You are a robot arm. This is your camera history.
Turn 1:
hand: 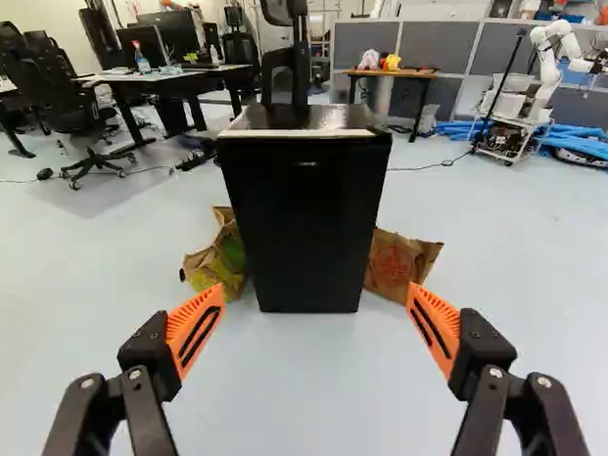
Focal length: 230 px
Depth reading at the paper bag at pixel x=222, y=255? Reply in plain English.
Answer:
1.12 m from the camera.
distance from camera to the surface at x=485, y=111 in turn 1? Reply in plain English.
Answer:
About 2.23 m.
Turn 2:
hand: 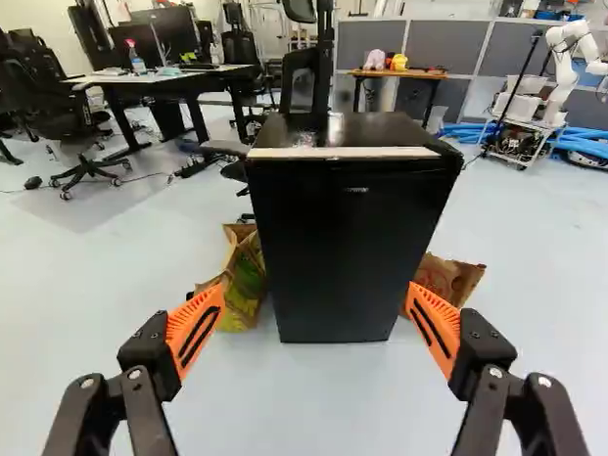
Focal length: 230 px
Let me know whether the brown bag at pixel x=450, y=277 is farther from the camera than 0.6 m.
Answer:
yes
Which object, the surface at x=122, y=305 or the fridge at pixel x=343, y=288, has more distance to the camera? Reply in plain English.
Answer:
Probably the surface at x=122, y=305.
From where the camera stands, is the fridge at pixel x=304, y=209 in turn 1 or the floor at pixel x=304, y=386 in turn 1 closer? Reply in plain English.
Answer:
The fridge.
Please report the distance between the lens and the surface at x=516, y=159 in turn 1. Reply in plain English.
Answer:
Roughly 2.16 m from the viewpoint.
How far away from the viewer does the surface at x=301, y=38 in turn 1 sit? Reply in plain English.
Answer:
Around 0.99 m.
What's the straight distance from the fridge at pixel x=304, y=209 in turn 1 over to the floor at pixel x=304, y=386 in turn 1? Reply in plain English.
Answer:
Close to 0.66 m.
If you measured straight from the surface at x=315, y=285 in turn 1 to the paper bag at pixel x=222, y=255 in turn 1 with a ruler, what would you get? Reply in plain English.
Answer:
I get 0.48 m.
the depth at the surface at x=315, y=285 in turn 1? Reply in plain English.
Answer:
0.95 m or so.
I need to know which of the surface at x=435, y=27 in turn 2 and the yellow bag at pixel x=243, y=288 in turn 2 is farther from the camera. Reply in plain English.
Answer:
The surface at x=435, y=27 in turn 2.
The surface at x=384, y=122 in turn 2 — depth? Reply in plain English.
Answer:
Approximately 0.68 m.
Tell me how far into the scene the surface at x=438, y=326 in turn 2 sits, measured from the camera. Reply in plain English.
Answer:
0.13 m, roughly.
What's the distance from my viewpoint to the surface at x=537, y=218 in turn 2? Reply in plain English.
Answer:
Maybe 1.57 m.
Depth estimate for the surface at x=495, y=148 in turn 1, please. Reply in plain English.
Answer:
Close to 2.30 m.
